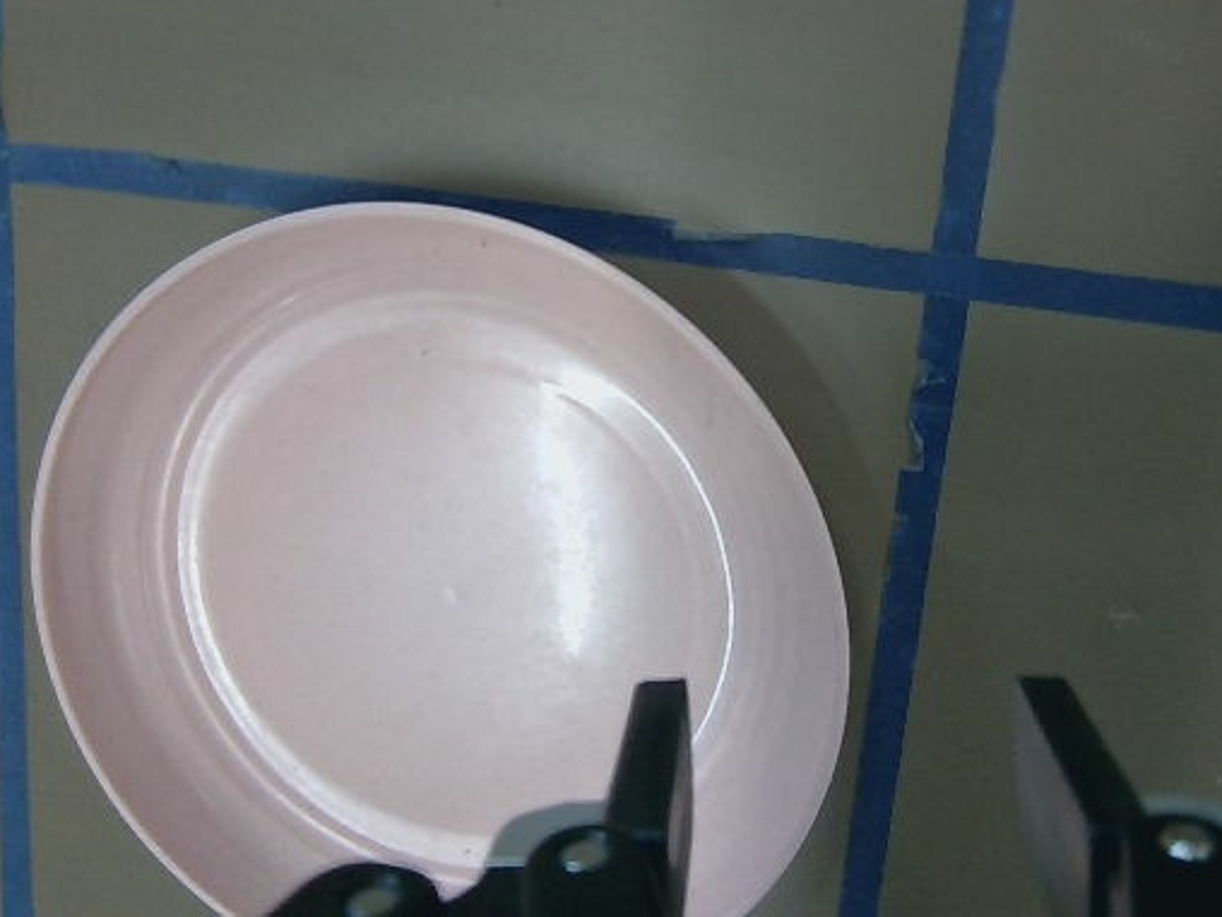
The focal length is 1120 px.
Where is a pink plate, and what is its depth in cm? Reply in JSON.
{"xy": [400, 484], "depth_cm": 27.7}
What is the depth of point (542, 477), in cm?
27.1
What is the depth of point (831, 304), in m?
0.255
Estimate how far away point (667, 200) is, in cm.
25.6
